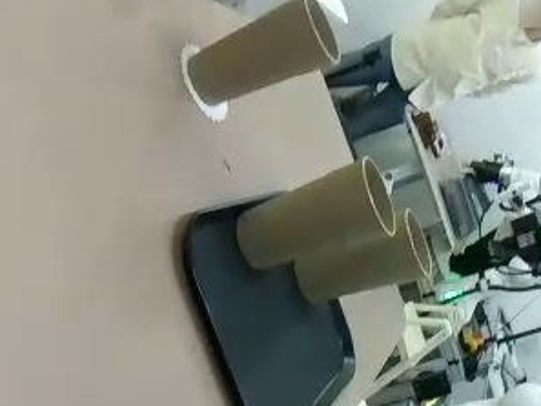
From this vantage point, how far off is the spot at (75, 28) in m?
0.570 m.
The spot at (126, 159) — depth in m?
0.579 m.
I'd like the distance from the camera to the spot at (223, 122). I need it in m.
0.785 m.
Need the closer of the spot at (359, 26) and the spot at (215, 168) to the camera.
The spot at (215, 168).
